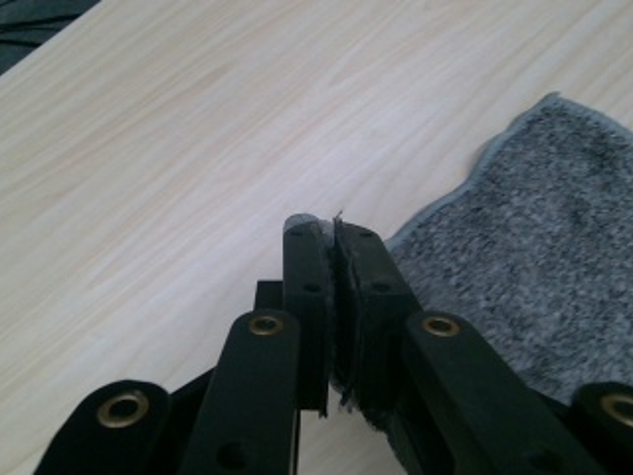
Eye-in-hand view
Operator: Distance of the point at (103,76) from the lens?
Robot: around 0.272 metres
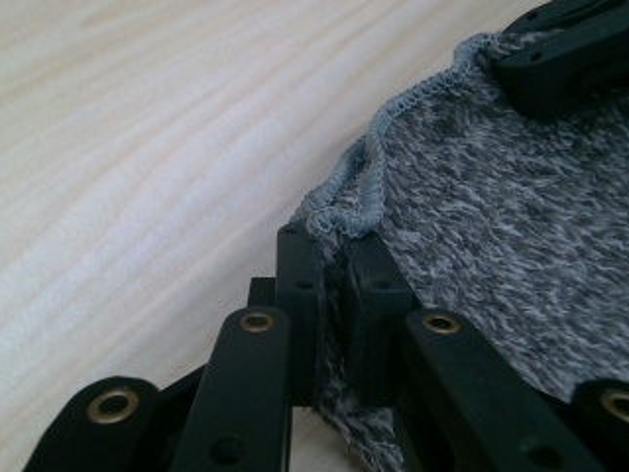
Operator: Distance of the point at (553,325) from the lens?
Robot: around 0.109 metres
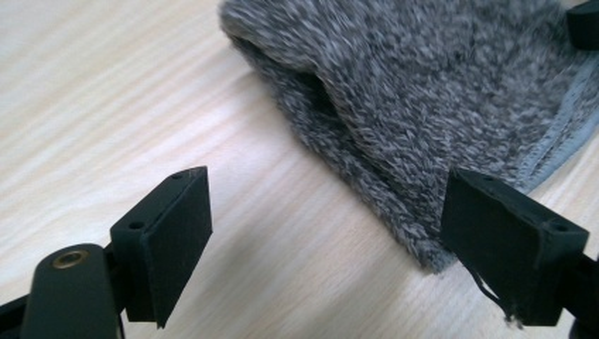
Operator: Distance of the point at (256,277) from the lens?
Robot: around 0.112 metres
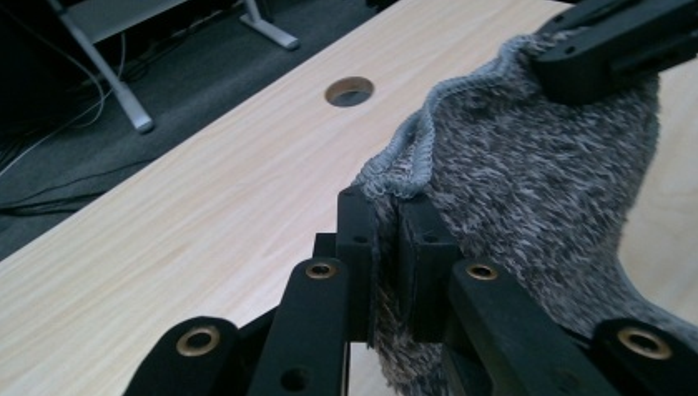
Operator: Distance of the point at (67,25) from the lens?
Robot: around 1.389 metres
